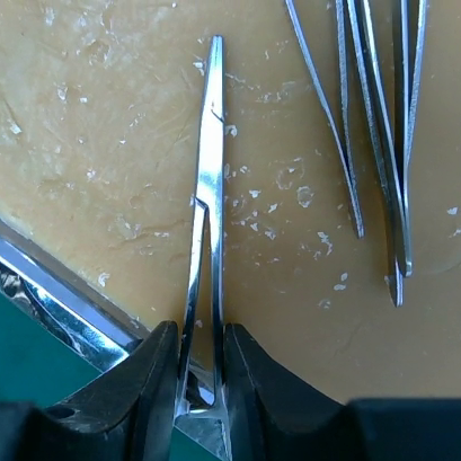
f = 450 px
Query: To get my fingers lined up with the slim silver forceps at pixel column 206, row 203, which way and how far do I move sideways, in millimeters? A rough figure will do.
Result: 4 right
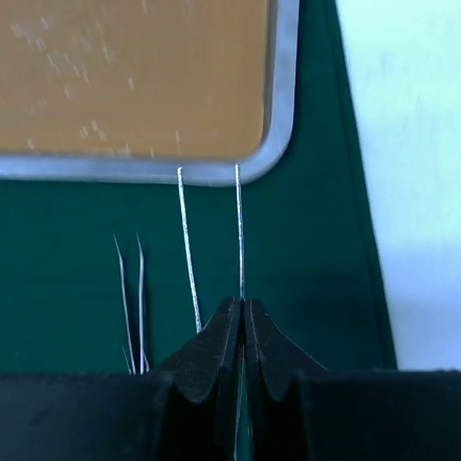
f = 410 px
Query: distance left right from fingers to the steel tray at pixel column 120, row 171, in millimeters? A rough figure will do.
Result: 68 left
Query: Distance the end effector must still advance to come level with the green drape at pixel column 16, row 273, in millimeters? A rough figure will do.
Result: 68
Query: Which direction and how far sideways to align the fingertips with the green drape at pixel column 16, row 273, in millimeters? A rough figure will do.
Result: 134 left
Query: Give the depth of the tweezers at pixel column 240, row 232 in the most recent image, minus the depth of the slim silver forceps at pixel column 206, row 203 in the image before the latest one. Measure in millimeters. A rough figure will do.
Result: 109
